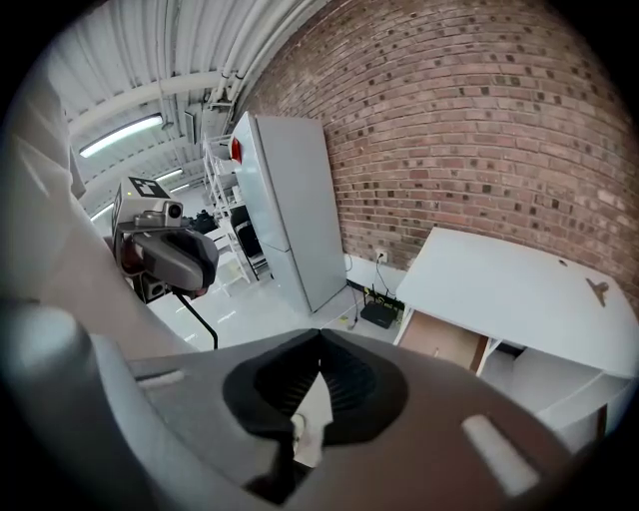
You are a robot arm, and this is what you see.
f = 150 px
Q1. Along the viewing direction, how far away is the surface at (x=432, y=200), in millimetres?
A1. 699

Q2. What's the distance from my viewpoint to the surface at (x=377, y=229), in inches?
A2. 42.4

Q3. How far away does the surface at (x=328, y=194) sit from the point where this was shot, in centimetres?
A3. 112.0

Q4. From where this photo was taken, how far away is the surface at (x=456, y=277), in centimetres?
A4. 38.8

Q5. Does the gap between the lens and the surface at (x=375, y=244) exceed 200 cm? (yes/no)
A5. No.

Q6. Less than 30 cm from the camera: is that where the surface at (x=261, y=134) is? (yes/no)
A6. No.

